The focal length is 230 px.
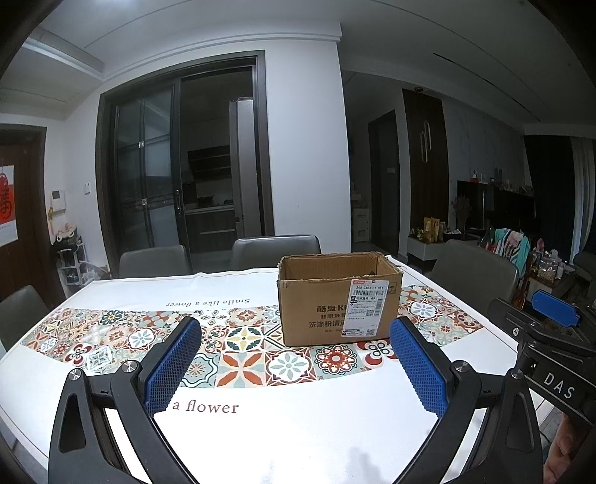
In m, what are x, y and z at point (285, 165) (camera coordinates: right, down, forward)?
(-0.069, -0.623, 1.551)

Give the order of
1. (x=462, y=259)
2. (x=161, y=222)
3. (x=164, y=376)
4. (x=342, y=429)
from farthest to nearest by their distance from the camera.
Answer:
(x=161, y=222), (x=462, y=259), (x=342, y=429), (x=164, y=376)

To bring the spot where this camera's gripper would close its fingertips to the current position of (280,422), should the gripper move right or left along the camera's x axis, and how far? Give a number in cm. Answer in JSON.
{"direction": "left", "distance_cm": 2.2}

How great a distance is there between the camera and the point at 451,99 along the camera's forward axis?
83.71 inches

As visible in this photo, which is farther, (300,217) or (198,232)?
(198,232)

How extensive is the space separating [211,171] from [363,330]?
369.8 cm

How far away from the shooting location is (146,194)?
62.23 inches

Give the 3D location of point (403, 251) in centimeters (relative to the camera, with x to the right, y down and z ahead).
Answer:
(144.9, -2.9, 281.8)

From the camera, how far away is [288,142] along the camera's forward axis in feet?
4.931

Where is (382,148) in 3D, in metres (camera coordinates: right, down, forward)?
(1.336, -1.605, 3.078)

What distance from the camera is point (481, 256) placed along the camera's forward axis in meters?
0.539

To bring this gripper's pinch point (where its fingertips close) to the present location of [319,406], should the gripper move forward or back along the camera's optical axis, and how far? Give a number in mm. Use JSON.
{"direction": "forward", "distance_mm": 164}

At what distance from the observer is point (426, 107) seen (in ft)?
7.080

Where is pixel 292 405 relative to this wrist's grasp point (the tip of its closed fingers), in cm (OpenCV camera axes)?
(-0.4, 20.2, 16.9)

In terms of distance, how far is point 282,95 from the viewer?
4.560ft

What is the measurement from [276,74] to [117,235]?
6.299 feet

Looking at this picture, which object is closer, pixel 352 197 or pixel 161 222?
pixel 161 222

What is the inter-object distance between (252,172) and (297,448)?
5.615 feet

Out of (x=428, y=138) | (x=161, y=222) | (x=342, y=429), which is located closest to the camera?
(x=342, y=429)

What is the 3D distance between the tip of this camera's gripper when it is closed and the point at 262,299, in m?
0.537

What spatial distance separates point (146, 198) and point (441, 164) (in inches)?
130.49

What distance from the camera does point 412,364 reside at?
0.084m

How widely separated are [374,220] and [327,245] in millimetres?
2230

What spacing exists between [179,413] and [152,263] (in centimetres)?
78.1

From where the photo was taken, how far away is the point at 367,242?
3797 mm

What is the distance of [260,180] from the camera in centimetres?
159.1

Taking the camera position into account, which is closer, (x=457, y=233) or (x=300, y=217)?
(x=300, y=217)
